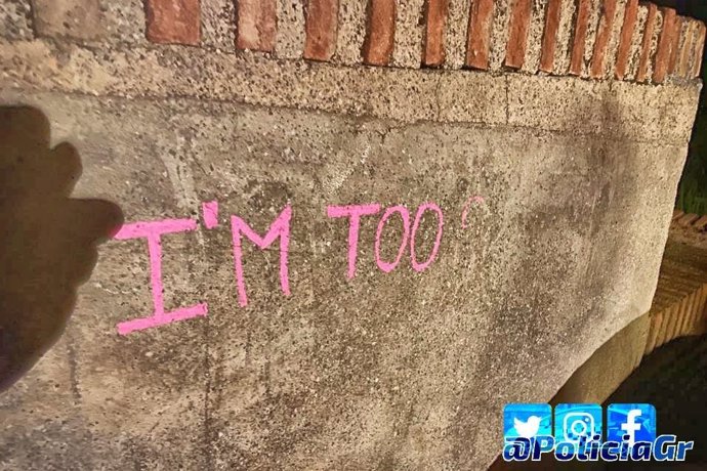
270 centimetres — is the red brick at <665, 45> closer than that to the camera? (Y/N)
Y.

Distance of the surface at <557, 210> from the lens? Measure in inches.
52.1 inches.

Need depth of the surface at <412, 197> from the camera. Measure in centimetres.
113.1 centimetres.

